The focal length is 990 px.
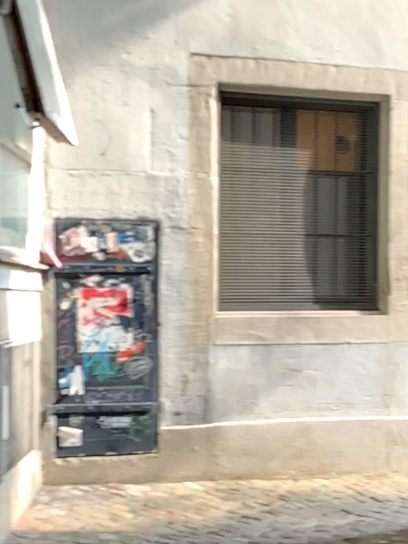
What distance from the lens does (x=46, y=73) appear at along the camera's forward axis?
178 inches

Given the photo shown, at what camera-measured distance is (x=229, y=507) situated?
15.8ft

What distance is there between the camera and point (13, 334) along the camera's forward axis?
453cm

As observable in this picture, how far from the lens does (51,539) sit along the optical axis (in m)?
4.24

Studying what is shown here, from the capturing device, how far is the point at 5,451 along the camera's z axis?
4.24 m
